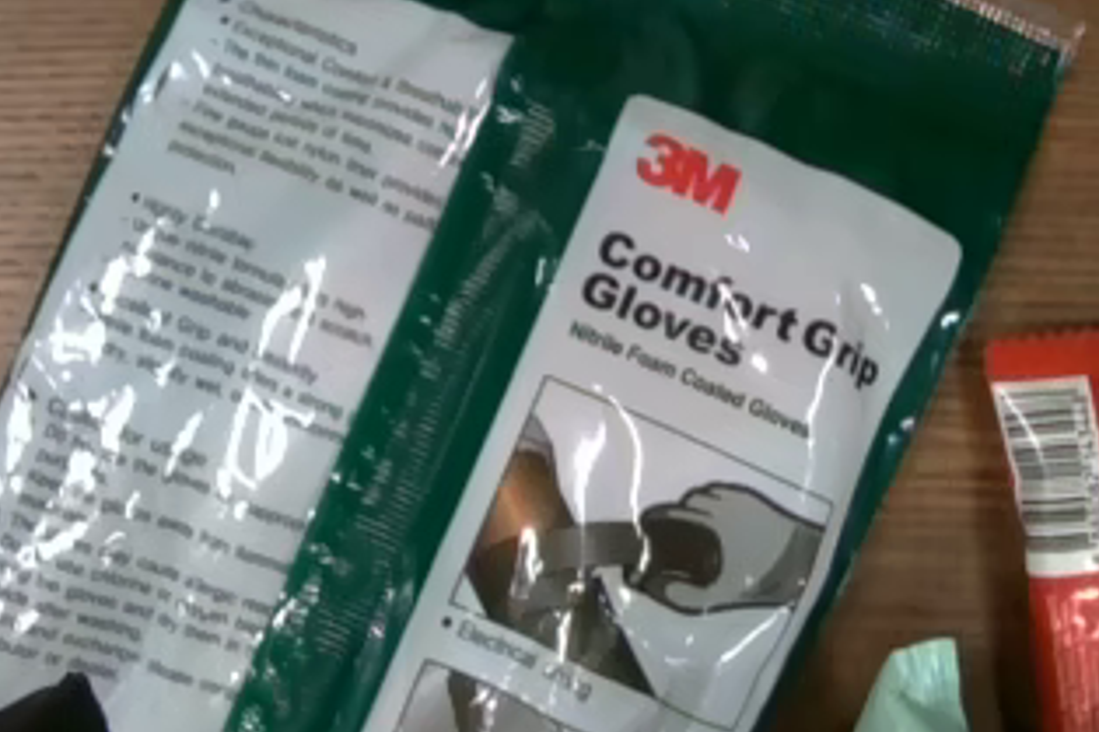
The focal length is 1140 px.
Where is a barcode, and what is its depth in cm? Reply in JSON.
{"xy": [1051, 425], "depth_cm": 18.7}
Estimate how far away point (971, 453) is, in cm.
19.6
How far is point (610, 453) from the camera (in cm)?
17.7
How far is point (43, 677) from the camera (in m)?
0.168
